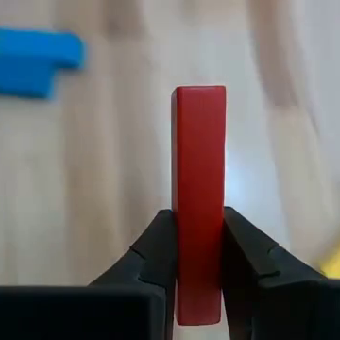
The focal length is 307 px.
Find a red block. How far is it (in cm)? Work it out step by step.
Location: (198, 142)
Edges: (172, 205), (223, 205)
Size in the image = 223 − 172 = 51 px
Physical size ≈ 1.5 cm
Distance = focal length × physical size / size in the image = 307 × 1.5 / 51 = 9.0 cm
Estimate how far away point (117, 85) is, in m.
0.264
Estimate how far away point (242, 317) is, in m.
0.068
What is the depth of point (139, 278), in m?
0.061
